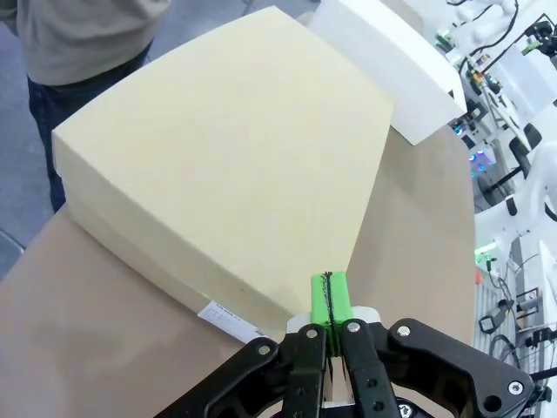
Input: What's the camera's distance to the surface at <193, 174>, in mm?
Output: Maybe 193 mm.
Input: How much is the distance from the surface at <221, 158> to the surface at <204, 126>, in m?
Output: Close to 0.029 m.
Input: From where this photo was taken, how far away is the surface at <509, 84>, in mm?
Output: The camera is 2515 mm from the surface at <509, 84>.
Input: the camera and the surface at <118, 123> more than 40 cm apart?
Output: no
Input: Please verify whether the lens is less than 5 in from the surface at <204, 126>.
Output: no
